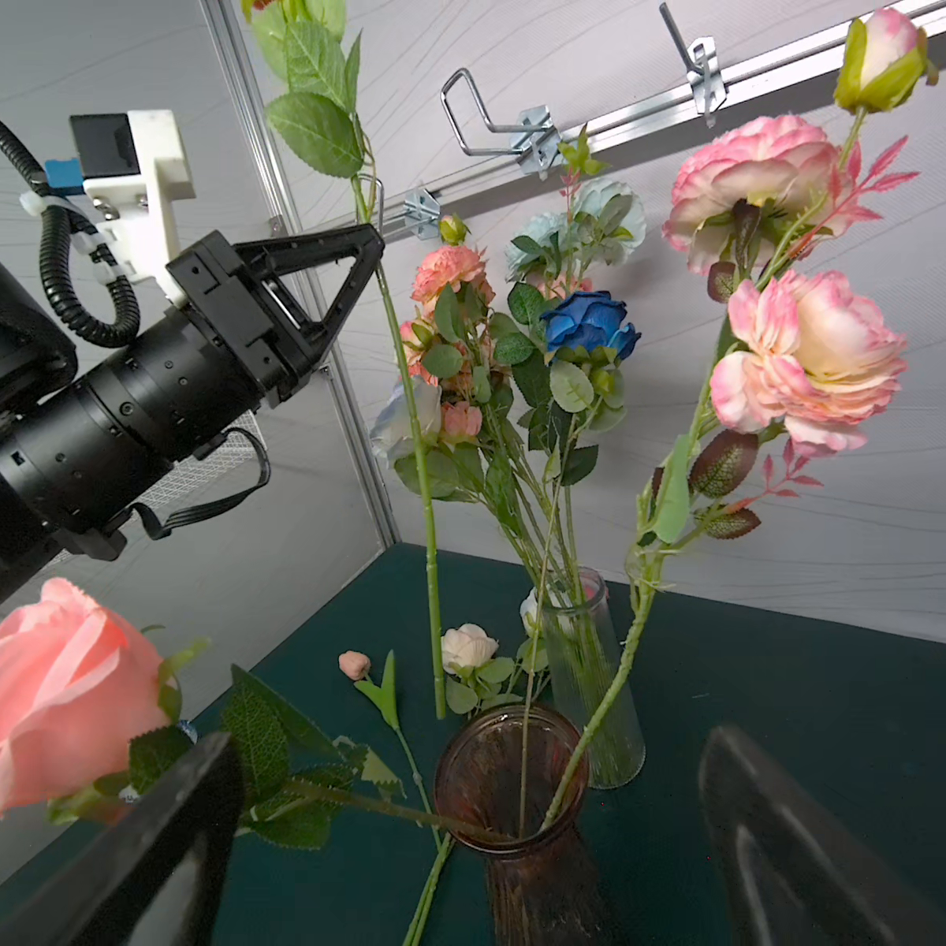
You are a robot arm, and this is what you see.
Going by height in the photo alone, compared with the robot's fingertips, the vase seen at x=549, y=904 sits lower.
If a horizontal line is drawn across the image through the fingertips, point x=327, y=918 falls below it.
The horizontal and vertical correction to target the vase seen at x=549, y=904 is 5.4 centimetres to the right and 29.7 centimetres down.
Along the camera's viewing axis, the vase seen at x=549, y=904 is 33.7 centimetres out.
